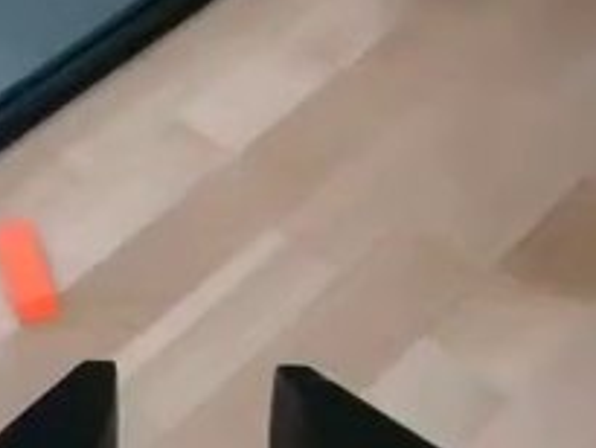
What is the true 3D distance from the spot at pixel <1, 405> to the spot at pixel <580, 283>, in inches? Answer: 11.1 in.
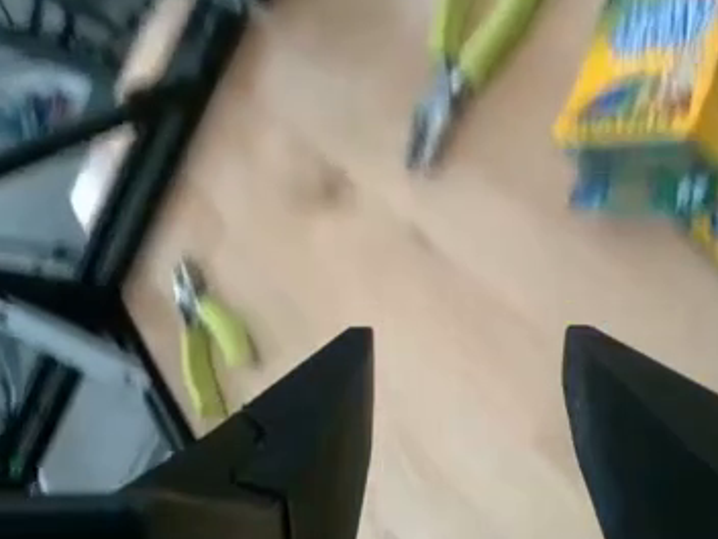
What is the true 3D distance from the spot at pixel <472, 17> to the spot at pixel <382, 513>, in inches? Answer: 11.3 in.
